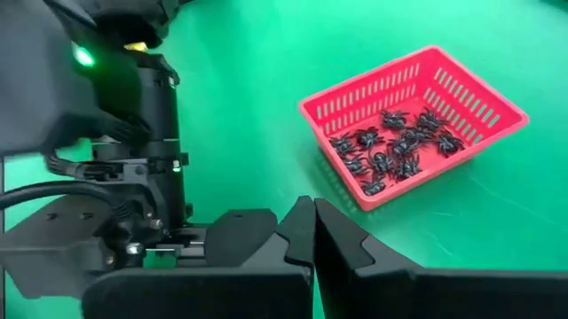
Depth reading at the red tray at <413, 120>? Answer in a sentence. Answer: From the viewpoint of this photo, the red tray at <413, 120> is 30.6 cm away.
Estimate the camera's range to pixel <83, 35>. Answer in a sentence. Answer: The distance between the lens and pixel <83, 35> is 13.5 cm.
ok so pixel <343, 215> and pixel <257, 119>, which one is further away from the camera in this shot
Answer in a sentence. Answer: In terms of distance to the camera, between pixel <343, 215> and pixel <257, 119> the larger belongs to pixel <257, 119>.
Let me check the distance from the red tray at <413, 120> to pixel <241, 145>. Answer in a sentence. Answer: A straight line from the red tray at <413, 120> to pixel <241, 145> would be 18.8 cm long.
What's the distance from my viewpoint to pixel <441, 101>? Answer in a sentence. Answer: Pixel <441, 101> is at a depth of 29.4 cm.
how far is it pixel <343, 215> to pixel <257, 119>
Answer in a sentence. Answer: The direct distance between pixel <343, 215> and pixel <257, 119> works out to 26.8 cm.
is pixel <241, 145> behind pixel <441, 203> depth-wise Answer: yes
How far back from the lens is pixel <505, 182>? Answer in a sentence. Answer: Pixel <505, 182> has a depth from the camera of 25.9 cm.
